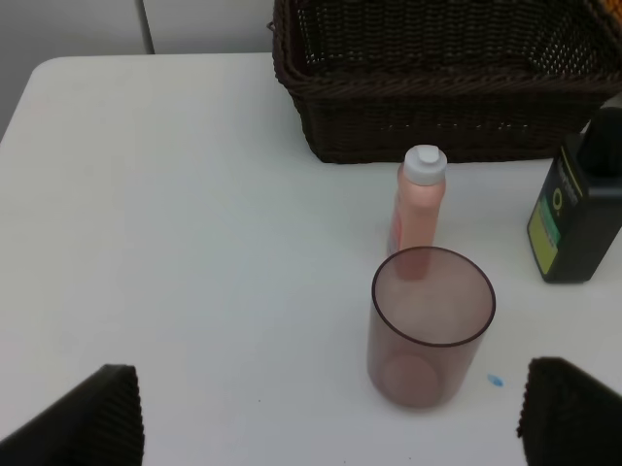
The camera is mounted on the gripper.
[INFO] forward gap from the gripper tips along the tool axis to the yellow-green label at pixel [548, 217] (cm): 31.2
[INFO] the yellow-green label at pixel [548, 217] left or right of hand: right
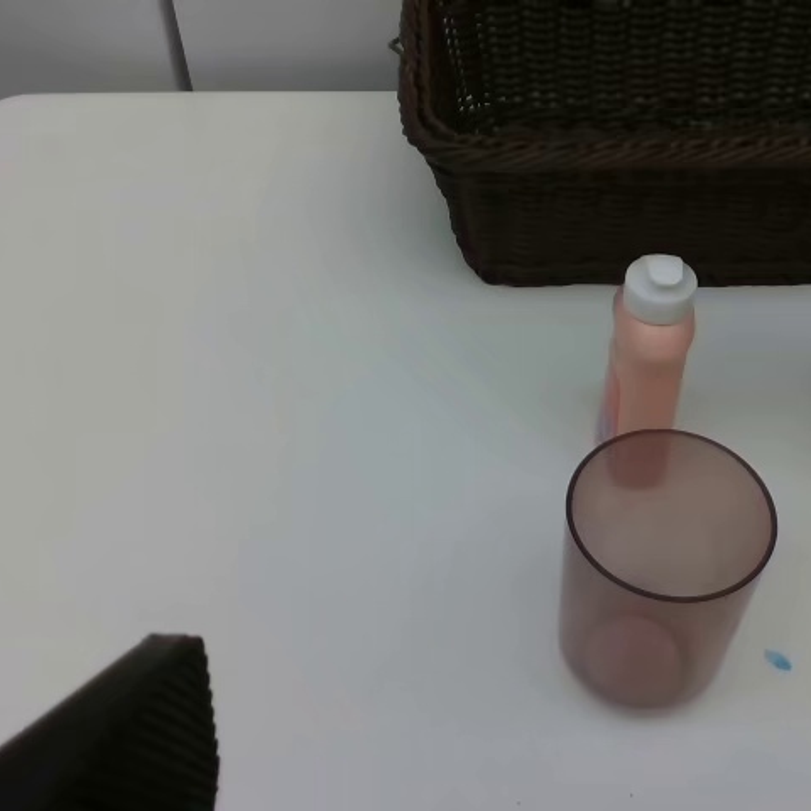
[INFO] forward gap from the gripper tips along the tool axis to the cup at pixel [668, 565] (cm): 21.9
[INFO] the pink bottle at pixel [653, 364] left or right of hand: right
